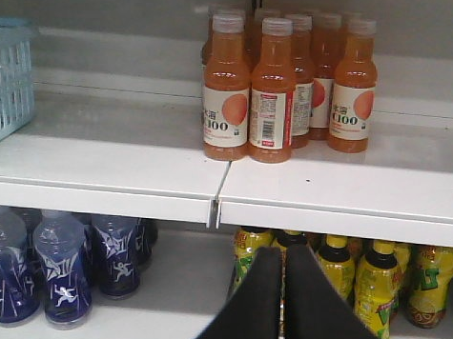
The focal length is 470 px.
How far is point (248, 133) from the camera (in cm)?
69.1
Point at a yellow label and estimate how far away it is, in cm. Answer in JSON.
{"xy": [377, 285], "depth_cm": 69.2}
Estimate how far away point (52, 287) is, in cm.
73.3
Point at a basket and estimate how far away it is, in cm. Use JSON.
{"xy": [7, 104], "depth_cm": 67.8}
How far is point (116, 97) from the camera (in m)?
0.891
